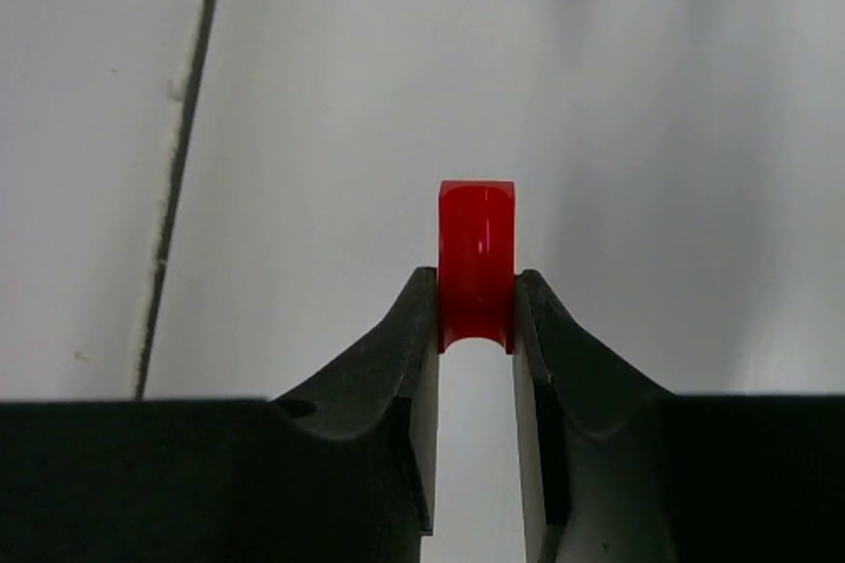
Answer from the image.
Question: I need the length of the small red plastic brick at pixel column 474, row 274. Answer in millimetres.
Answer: 33 mm

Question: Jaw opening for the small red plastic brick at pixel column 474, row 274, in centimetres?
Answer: 1.5 cm

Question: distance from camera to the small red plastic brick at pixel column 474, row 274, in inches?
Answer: 5.4 in

